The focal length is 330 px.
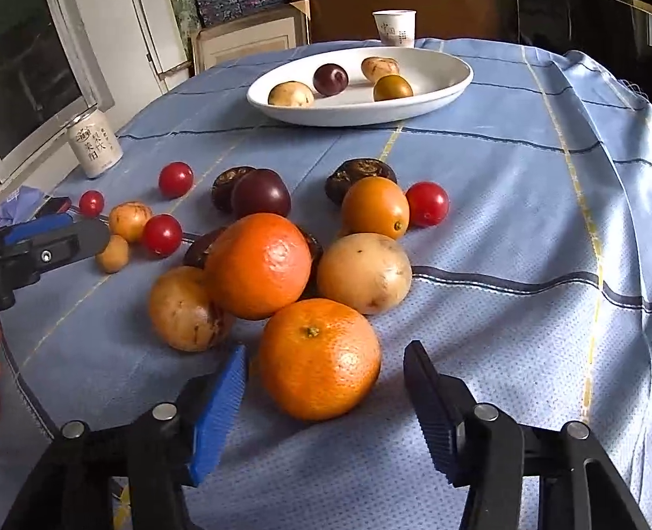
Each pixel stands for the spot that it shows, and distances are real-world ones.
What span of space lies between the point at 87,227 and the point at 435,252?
18.5 cm

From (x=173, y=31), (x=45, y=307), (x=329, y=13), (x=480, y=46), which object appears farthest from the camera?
(x=173, y=31)

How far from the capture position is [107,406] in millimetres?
131

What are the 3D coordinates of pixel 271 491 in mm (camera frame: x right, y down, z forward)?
(-19, 80, 96)

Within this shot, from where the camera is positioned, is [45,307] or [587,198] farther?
[45,307]

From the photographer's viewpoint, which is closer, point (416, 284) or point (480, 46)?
point (416, 284)

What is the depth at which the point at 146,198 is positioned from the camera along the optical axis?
0.28 m

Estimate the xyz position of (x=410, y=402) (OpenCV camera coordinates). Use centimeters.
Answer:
(3.3, 5.4, 11.8)

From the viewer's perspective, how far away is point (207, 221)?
0.776ft

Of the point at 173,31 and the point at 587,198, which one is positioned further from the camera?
the point at 173,31

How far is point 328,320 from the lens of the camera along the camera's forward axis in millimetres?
114

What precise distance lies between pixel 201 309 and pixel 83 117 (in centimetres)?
39.7

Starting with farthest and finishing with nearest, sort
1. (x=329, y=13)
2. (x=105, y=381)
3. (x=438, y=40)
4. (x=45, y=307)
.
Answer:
(x=329, y=13), (x=438, y=40), (x=45, y=307), (x=105, y=381)

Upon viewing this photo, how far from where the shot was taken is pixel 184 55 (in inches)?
53.62

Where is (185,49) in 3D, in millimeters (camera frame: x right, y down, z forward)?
(-738, -1128, 1348)

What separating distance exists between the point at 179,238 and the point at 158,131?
324 millimetres

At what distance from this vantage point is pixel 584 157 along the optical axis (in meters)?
0.21

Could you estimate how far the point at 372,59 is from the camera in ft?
1.09

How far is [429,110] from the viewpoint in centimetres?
26.7

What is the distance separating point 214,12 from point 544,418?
1942 mm

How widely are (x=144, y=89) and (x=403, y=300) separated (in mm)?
1657

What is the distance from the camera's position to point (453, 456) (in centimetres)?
6.4

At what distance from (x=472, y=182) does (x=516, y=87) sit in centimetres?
25.1
